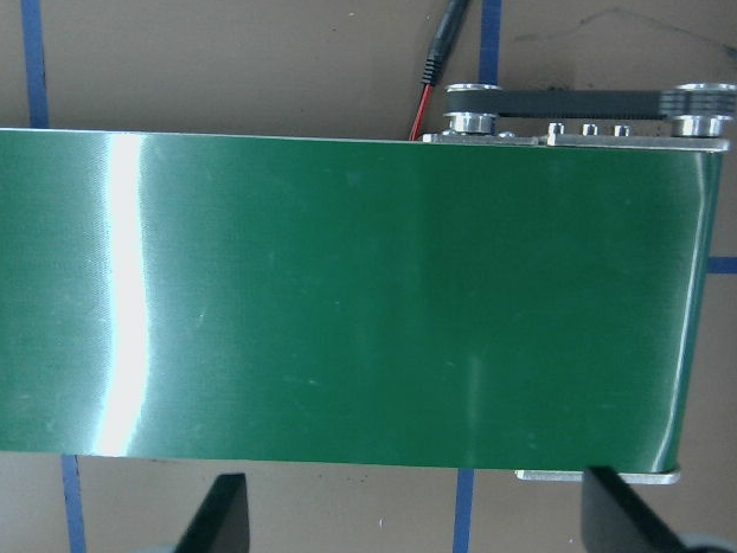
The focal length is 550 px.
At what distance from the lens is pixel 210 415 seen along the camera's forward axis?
0.843 feet

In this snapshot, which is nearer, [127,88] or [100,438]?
[100,438]

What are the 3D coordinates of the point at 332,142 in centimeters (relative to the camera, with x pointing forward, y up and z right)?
(23.4, 5.7, -1.5)

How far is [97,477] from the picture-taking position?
1.126 feet

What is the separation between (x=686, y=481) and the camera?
0.340 metres

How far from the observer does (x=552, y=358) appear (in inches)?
9.90

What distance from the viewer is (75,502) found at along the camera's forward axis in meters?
0.346

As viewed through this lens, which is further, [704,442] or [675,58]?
[704,442]

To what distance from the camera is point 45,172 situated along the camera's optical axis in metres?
0.238

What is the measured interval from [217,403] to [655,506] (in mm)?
280

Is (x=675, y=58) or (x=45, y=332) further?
(x=675, y=58)

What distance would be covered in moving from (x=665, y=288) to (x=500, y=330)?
7.6 centimetres

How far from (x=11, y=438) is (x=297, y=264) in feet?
0.528

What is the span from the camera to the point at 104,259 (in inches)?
9.67

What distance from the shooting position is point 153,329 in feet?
0.824

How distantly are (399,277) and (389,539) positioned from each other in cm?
19.7

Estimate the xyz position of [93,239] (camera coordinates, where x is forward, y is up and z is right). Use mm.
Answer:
(244, 16, -122)

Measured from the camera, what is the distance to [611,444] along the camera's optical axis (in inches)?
10.15

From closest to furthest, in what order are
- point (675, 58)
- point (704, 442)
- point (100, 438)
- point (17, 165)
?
point (17, 165) → point (100, 438) → point (675, 58) → point (704, 442)

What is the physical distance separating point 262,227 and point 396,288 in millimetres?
65

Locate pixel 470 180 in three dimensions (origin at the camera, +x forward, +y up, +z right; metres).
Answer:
(0.237, 0.042, 0.044)

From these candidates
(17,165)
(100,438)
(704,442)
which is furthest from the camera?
(704,442)

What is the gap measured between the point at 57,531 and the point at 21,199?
0.758 feet
